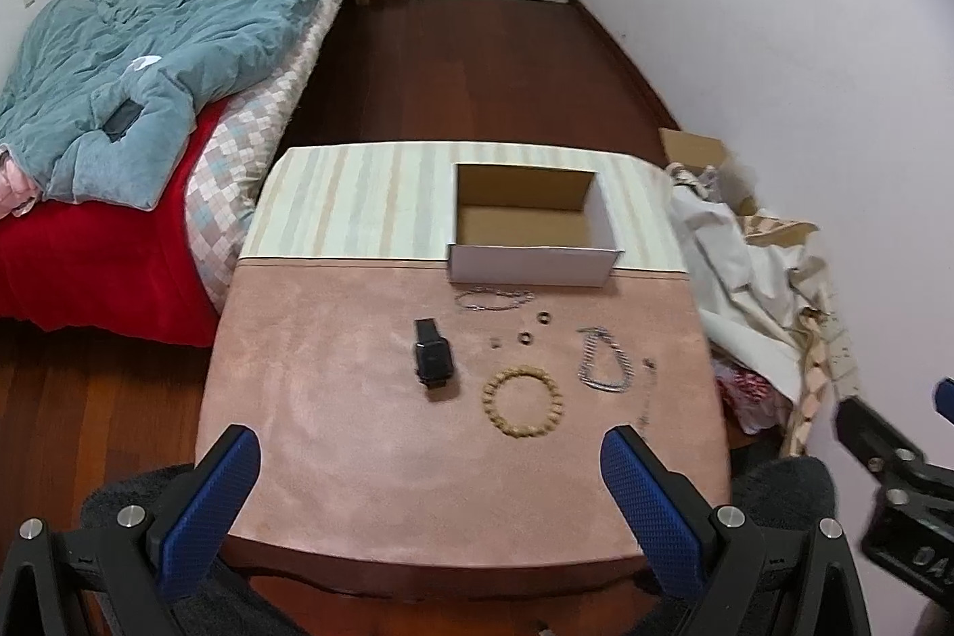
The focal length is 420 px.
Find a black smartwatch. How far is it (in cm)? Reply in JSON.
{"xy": [434, 361], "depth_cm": 37.2}
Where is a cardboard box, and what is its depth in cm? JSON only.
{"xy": [528, 224], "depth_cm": 50.0}
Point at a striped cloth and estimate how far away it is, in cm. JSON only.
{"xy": [358, 199], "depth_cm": 52.9}
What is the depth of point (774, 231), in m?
0.67
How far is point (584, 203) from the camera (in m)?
0.50
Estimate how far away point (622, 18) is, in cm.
140.7
